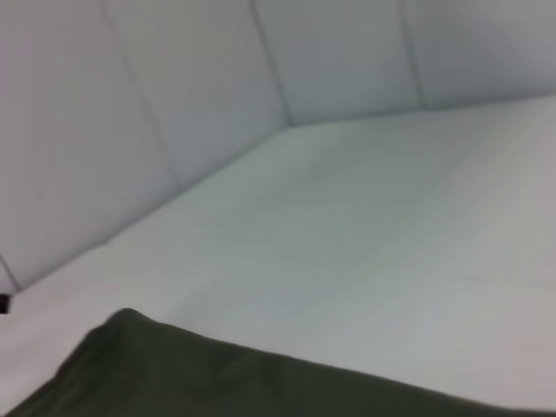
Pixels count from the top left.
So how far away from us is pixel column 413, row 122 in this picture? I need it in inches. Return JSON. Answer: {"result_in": 42.4}
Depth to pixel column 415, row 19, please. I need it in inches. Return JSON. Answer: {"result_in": 40.9}
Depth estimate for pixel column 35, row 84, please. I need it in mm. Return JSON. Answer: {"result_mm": 924}
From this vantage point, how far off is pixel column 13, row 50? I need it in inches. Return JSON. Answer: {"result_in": 35.3}
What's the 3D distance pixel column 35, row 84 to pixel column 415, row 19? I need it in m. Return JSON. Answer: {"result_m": 0.717}
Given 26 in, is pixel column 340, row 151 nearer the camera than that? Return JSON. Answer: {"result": false}
